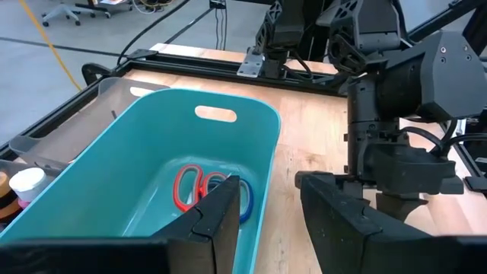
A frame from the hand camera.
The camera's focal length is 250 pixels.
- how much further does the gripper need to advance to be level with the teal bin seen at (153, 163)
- 226 mm
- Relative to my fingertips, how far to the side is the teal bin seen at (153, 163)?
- Left: 145 mm
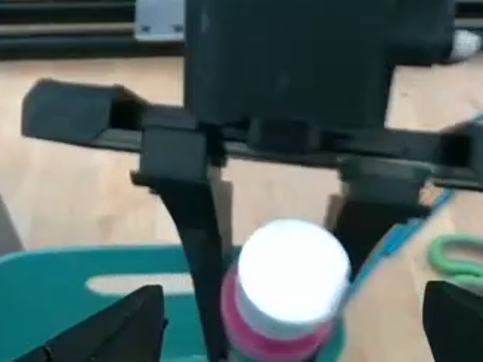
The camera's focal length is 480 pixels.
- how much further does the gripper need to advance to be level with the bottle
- 6 mm
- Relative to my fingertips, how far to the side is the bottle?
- Left: 2 mm
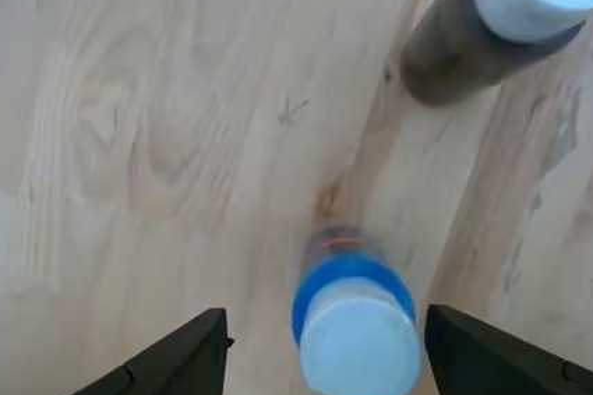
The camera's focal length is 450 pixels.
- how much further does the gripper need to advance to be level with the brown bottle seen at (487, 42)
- 20 mm
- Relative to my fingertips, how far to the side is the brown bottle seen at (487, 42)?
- Right: 39 mm
